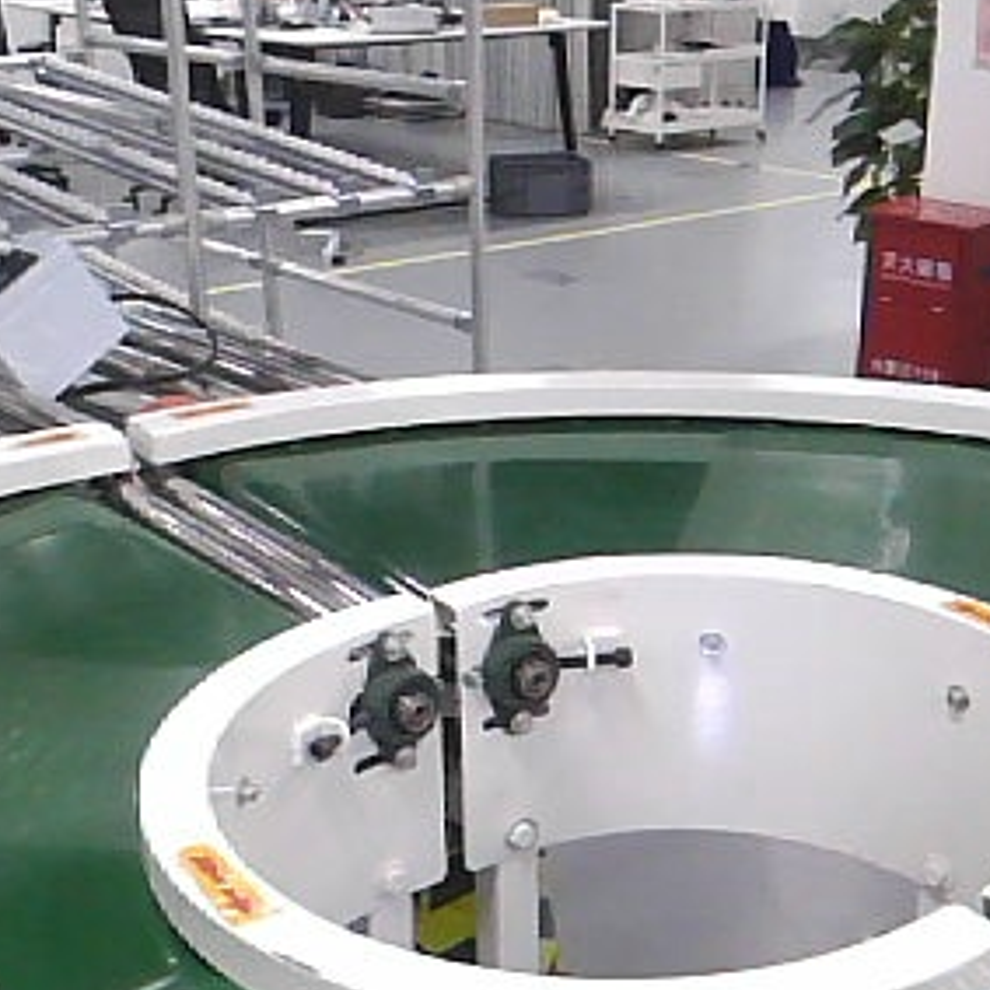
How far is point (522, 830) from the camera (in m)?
1.38
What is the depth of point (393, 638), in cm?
123.6
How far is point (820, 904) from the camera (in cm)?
243.5
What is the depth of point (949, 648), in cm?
124.5
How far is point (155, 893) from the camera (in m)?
0.97
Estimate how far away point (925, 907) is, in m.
1.34
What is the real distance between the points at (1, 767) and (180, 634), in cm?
23.2
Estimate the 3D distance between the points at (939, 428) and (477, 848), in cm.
71.1
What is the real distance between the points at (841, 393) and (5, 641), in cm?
89.5
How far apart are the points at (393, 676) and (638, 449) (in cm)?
69.4
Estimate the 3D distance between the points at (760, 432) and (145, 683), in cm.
80.0
